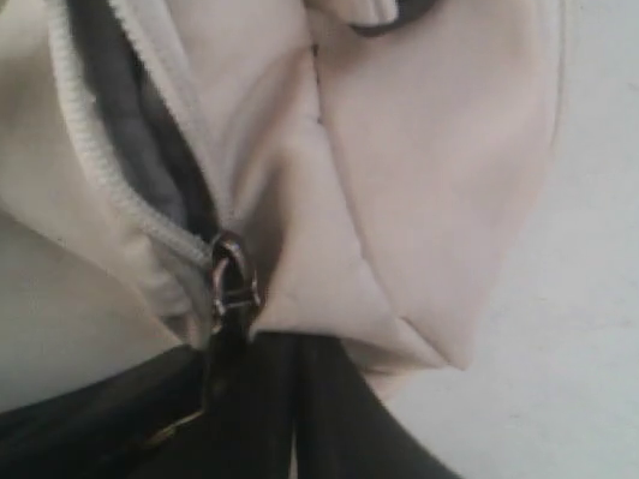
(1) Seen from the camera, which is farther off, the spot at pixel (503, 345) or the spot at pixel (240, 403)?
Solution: the spot at pixel (503, 345)
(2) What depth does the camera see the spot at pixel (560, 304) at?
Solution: around 195 millimeters
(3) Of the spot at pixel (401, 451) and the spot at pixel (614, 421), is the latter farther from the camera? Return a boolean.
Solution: true
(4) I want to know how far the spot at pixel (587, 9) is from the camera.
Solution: around 178 millimeters
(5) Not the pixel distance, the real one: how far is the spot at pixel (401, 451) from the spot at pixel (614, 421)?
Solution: around 157 millimeters
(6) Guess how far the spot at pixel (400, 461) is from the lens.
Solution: around 73 millimeters
